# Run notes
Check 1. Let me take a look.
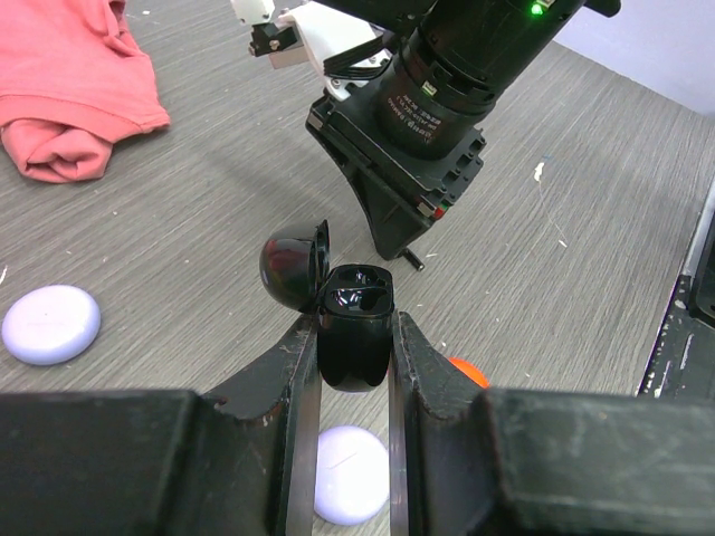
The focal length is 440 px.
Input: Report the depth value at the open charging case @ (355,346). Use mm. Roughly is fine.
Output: 112 mm.
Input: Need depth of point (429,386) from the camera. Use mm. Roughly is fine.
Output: 83 mm.
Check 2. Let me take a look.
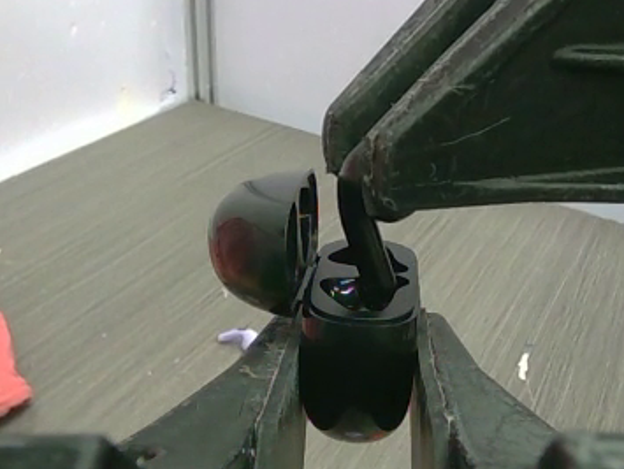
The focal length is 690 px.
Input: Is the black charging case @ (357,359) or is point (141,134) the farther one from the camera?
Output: Point (141,134).
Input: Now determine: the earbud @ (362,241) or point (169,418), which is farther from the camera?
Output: The earbud @ (362,241).
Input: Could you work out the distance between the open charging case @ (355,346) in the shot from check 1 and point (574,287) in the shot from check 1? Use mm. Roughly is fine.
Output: 296 mm.
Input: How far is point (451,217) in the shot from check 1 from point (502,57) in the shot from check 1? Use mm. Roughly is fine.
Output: 193 mm.
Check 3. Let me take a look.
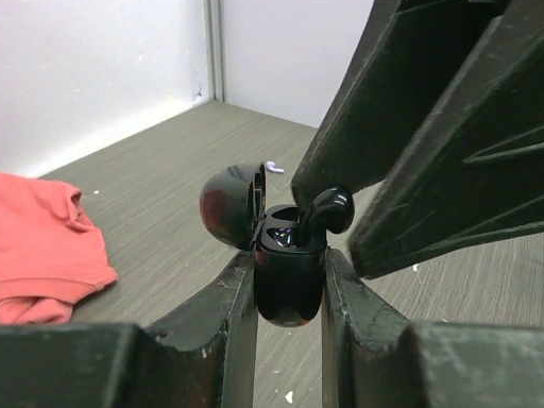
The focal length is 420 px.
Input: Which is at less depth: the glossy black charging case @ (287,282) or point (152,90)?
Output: The glossy black charging case @ (287,282).
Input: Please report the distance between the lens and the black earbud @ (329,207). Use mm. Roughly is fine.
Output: 112 mm.
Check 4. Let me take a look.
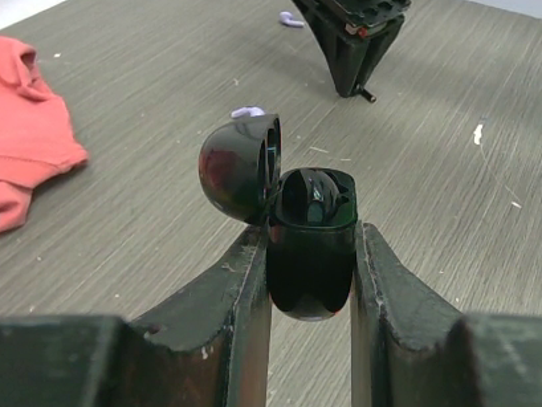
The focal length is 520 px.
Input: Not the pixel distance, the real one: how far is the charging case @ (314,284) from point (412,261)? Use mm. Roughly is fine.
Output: 267 mm.
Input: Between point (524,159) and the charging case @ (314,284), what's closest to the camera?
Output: The charging case @ (314,284).
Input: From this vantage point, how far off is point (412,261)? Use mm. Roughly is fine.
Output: 366 mm.
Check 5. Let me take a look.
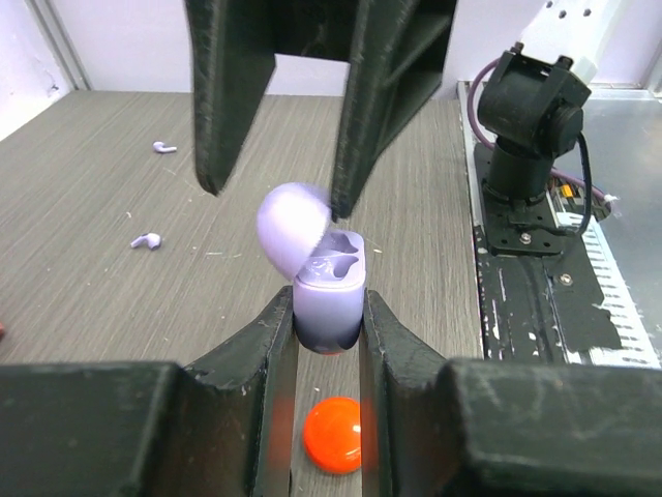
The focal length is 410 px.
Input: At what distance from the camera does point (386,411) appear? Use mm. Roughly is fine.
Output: 69 mm.
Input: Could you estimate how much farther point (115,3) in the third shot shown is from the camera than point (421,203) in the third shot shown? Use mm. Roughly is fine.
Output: 609 mm.
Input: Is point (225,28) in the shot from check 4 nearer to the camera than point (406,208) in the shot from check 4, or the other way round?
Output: Point (406,208) in the shot from check 4.
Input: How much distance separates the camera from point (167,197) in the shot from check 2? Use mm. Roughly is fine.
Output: 713 mm.
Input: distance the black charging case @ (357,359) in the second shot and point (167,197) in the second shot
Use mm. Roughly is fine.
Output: 623 mm.
